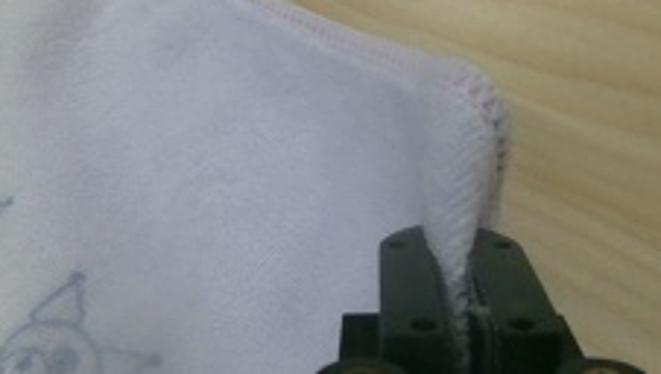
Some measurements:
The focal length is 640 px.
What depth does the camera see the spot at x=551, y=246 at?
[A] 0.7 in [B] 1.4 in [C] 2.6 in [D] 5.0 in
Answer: D
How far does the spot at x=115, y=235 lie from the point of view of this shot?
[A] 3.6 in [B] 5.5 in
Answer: B
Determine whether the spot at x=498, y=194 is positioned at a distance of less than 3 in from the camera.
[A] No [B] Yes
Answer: A
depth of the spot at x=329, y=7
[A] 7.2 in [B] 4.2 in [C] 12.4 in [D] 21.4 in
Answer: A
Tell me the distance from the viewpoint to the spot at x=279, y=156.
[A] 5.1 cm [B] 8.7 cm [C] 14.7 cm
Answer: C
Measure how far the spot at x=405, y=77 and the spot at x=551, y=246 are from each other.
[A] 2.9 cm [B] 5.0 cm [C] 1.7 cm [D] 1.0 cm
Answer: B
